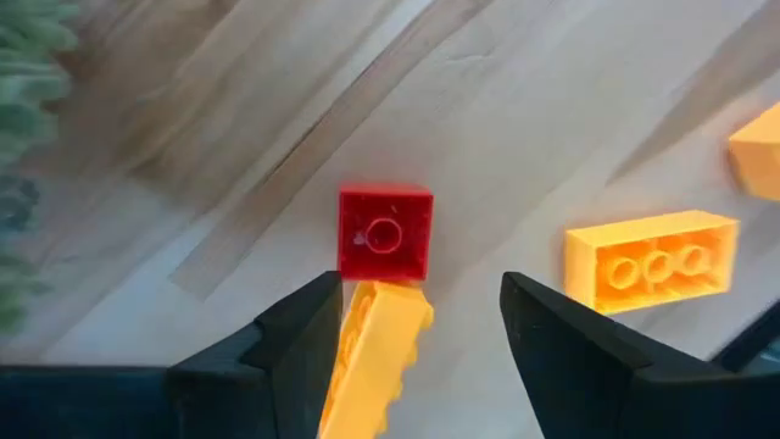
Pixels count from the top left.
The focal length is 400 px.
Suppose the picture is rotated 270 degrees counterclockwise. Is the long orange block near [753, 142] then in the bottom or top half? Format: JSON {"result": "bottom"}
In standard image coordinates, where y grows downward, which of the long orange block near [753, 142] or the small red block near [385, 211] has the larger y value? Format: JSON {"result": "the small red block"}
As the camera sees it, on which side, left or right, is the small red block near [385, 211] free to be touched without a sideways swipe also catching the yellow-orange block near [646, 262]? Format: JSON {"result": "left"}
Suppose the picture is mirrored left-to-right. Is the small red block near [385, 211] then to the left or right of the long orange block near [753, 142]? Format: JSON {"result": "right"}
